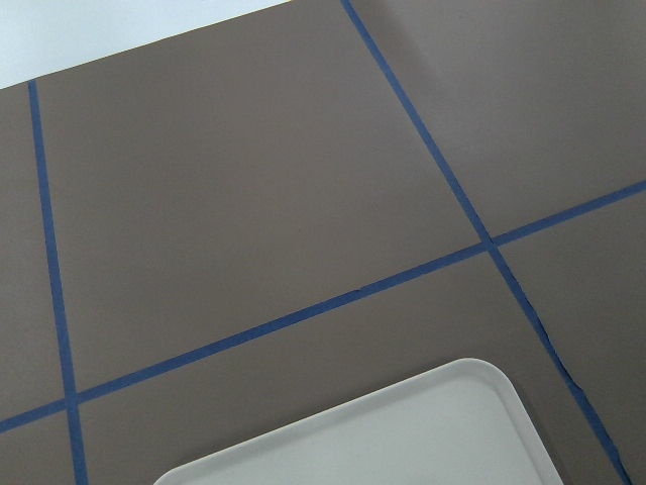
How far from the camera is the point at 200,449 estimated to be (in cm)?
38.2

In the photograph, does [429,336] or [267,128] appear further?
[267,128]

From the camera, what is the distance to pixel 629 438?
0.370 metres

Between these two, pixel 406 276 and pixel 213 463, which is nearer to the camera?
pixel 213 463

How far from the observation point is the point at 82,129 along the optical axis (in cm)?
53.0

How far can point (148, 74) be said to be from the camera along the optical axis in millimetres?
561

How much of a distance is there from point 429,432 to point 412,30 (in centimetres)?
45.5

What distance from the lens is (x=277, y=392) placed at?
1.306 ft

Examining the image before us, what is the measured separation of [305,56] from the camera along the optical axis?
561 millimetres

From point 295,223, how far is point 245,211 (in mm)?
53

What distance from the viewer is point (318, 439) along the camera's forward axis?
37.9 centimetres

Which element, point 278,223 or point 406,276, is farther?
point 278,223

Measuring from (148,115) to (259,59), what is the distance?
5.77 inches

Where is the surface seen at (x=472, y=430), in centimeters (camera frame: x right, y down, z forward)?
(11.9, 14.8, 37.5)

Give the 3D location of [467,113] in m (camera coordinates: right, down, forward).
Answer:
(0.158, -0.144, 0.513)

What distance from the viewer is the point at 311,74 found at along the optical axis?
549mm

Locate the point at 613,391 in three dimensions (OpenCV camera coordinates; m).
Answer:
(0.239, 0.120, 0.385)

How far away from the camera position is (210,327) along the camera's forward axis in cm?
42.5

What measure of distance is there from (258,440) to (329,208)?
0.223m

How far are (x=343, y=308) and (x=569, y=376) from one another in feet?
0.649

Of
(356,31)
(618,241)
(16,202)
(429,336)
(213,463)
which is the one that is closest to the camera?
(213,463)

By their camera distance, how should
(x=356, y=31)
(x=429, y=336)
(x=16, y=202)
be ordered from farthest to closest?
1. (x=356, y=31)
2. (x=16, y=202)
3. (x=429, y=336)

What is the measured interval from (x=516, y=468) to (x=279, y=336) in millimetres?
217
